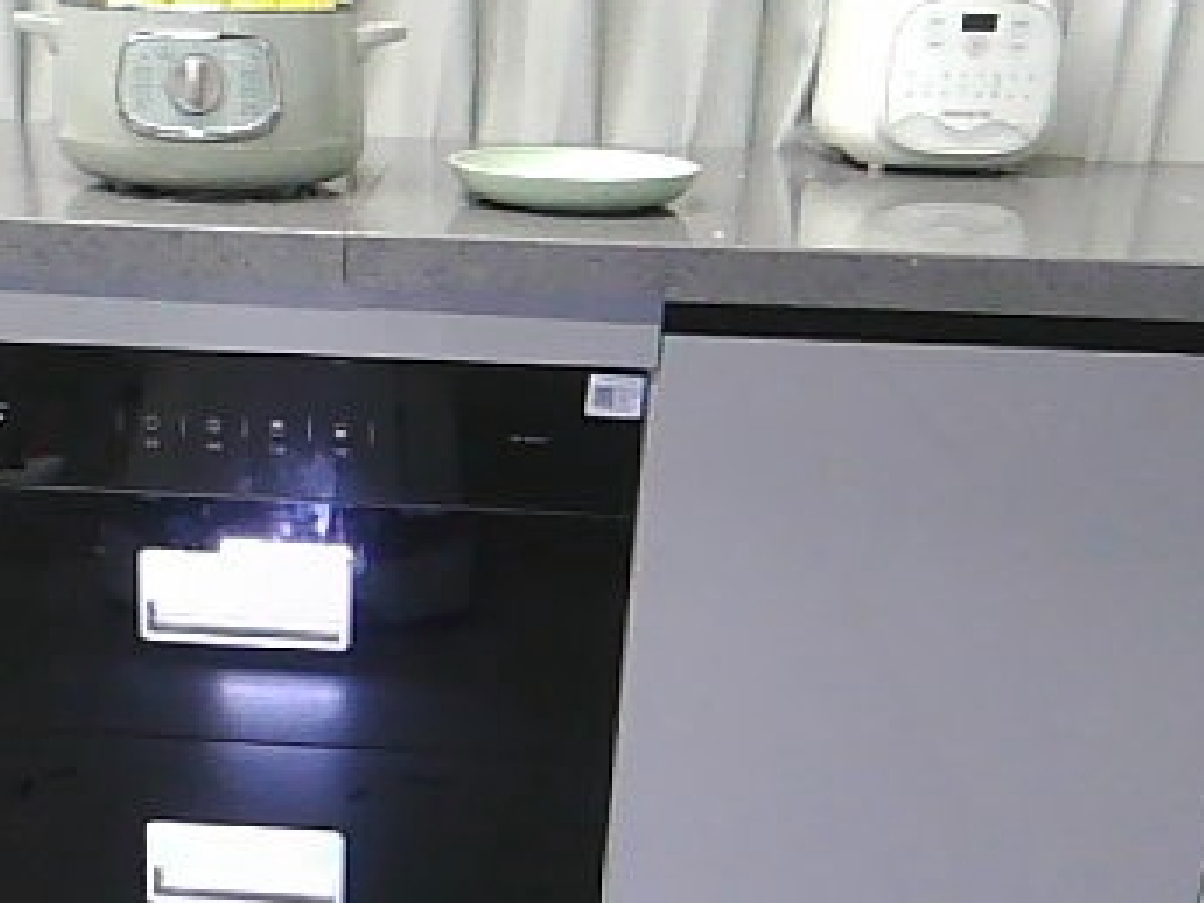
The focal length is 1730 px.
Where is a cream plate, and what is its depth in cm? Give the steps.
Location: (670, 176)
Edges: (463, 180), (691, 180)
Size in the image = 691 − 463 = 228 px
Real size ≈ 17.2 cm
Depth = focal length × real size / size in the image = 1730 × 17.2 / 228 = 130.5 cm
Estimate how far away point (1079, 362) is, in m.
1.216
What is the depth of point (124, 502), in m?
1.345
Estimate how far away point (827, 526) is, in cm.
128.1
